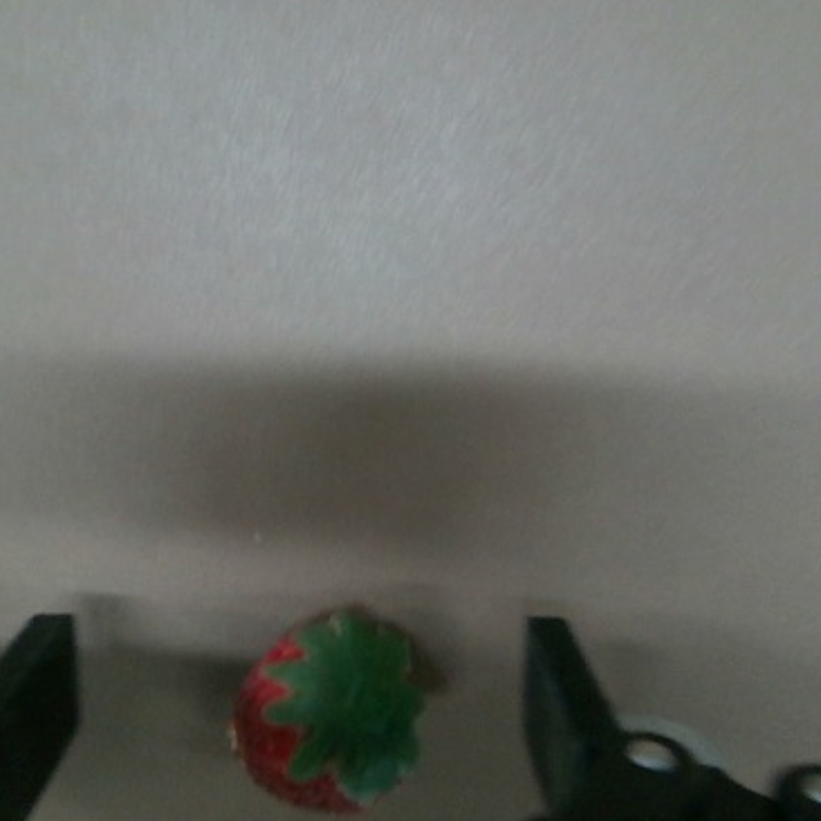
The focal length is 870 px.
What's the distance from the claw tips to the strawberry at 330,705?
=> Around 1.0 inches to the strawberry at 330,705.
